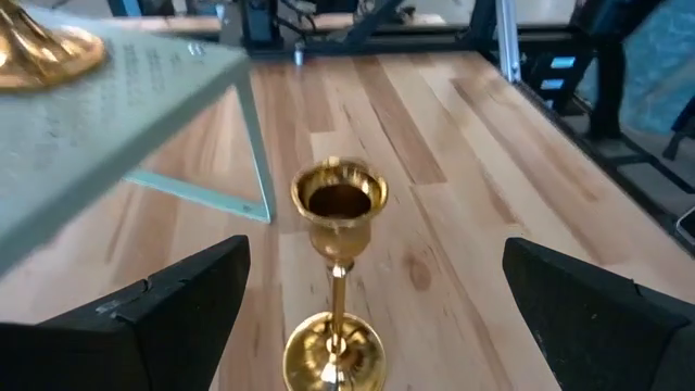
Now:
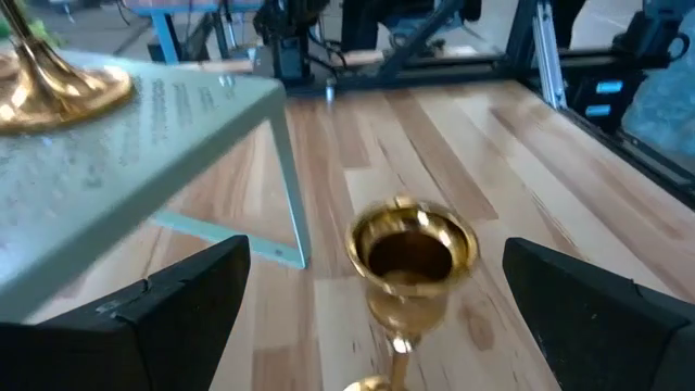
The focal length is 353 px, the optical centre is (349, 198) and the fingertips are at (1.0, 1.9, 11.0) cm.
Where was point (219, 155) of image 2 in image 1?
[193, 122]
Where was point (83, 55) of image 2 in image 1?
[49, 15]
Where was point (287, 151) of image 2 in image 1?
[252, 114]
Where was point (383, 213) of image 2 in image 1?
[320, 170]
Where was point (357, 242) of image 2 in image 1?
[300, 191]
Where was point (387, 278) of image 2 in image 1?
[325, 217]
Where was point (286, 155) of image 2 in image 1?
[251, 119]
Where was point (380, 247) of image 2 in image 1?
[318, 196]
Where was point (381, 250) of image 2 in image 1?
[321, 199]
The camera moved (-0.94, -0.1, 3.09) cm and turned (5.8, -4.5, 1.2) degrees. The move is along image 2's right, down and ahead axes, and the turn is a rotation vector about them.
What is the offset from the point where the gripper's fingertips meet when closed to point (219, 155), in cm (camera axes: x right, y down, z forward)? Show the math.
Same point in image 1: (193, 122)
Lens distortion: small
Without the rotation = (193, 122) rotated by (-5.8, 4.5, -1.2) degrees = (226, 163)
Parallax in y = 163 - 155 = 8 px, too small to triangulate
Depth by eye ~ 15.4 cm
Right of the camera = (x - centre x) * depth / focal length = (219 - 349) * 15.4 / 353 = -5.7 cm
Down from the camera = (y - centre y) * depth / focal length = (155 - 198) * 15.4 / 353 = -1.9 cm
Offset = (right, down, depth) - fingertips = (-5.7, -1.9, 15.4) - (1.0, 1.9, 11.0) = (-6.7, -3.8, 4.4) cm
Would closing now pinch that exact spot? no
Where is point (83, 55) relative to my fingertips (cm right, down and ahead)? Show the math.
Same point in image 1: (49, 15)
Lens distortion: small
Without the rotation = (49, 15) rotated by (-5.8, 4.5, -1.2) degrees = (102, 73)
Parallax in x = 102 - 83 = 19 px
Pixels from centre = 102 - 349 = -247 px
Depth = (focal length * move right - pixels from centre * move ahead) / parallax = (353 * (-0.94) - (-247) * 3.09) / 19 = (-331.82 - (-763.23)) / 19 = 431.41 / 19 = 22.7 cm
Right of the camera ~ -17.4 cm
Down from the camera ~ -9.3 cm
Offset = (right, down, depth) - fingertips = (-17.4, -9.3, 22.7) - (1.0, 1.9, 11.0) = (-18.4, -11.2, 11.7) cm
Would closing now pinch that exact spot? no
